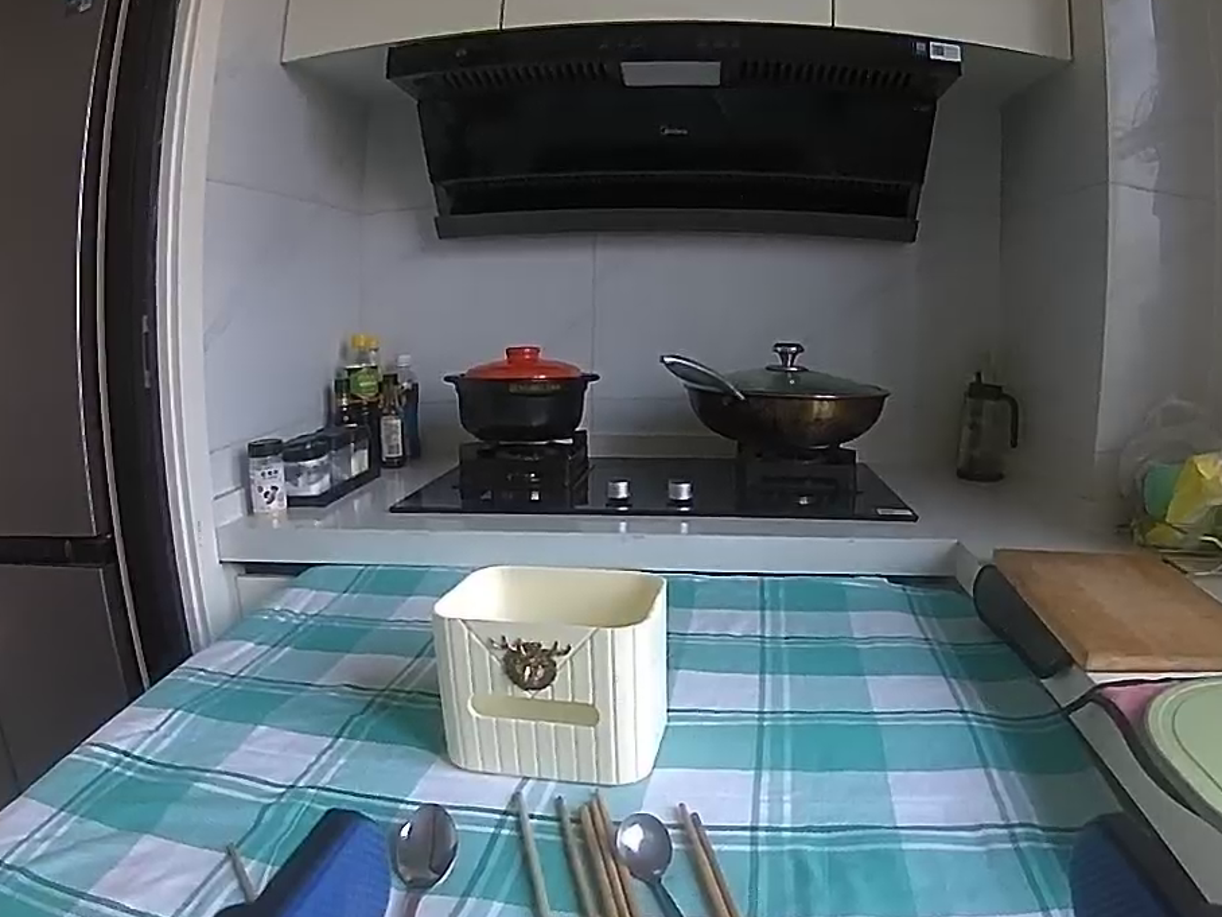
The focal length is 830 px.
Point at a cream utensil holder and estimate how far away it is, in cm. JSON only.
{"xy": [555, 669], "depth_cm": 56.9}
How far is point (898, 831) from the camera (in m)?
0.544
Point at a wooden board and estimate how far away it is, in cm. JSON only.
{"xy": [1140, 609], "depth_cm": 74.8}
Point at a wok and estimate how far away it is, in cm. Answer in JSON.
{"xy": [783, 407], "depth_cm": 119.4}
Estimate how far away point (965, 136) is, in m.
1.432
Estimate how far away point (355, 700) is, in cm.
70.4
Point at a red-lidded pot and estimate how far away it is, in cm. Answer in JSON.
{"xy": [521, 400], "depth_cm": 124.8}
